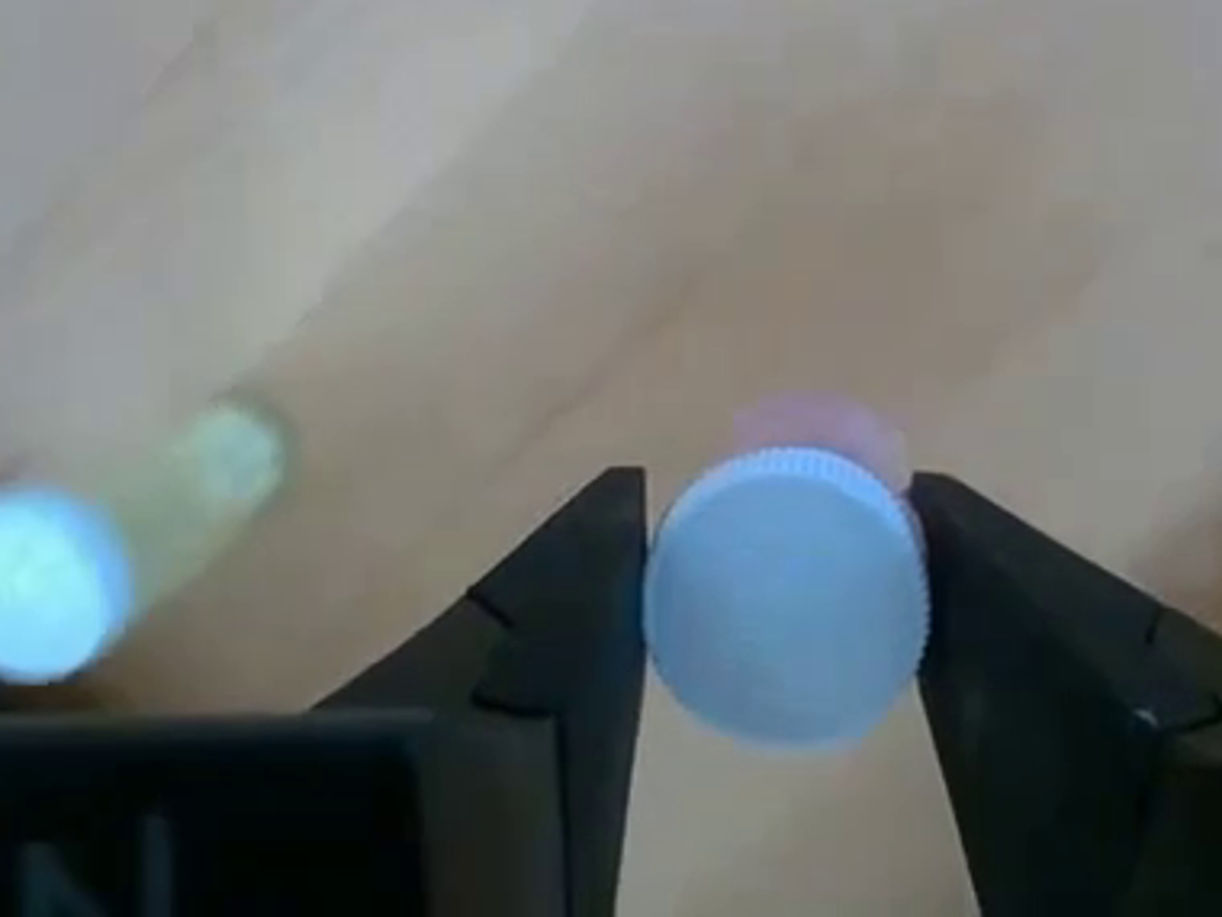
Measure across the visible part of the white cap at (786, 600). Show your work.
True size ≈ 2.7 cm
Endpoints: (786, 448), (786, 744)
Size in pixels = 744 − 448 = 296 px
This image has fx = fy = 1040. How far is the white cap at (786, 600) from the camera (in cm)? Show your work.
Depth = focal length × true size / size in pixels = 1040 × 2.7 / 296 = 9.5 cm
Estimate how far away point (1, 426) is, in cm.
21.1
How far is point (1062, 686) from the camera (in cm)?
7.0
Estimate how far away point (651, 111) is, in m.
0.19
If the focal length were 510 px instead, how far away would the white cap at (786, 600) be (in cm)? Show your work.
Depth = focal length × true size / size in pixels = 510 × 2.7 / 296 = 4.7 cm
